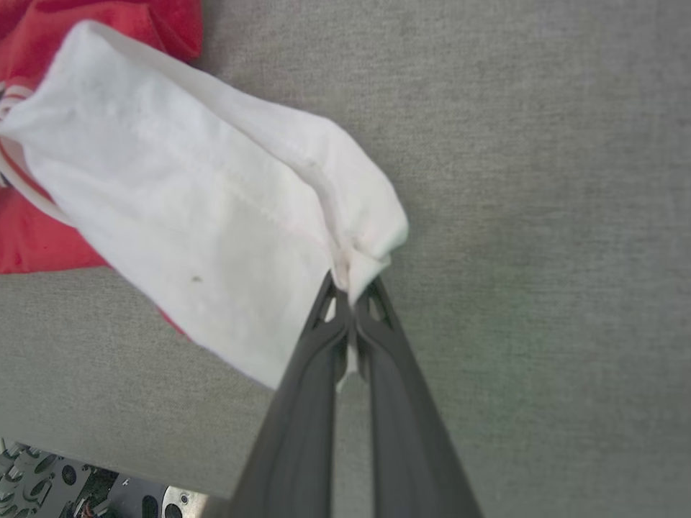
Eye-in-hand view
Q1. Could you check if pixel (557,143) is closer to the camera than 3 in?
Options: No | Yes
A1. No

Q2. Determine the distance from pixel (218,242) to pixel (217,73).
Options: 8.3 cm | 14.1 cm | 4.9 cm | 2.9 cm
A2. 8.3 cm

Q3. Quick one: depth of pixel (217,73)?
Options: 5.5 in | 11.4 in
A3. 5.5 in

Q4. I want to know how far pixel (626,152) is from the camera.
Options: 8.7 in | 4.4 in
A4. 4.4 in

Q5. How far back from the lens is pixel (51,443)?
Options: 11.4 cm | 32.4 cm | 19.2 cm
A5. 19.2 cm

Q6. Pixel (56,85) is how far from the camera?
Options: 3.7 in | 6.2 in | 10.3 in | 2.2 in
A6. 3.7 in

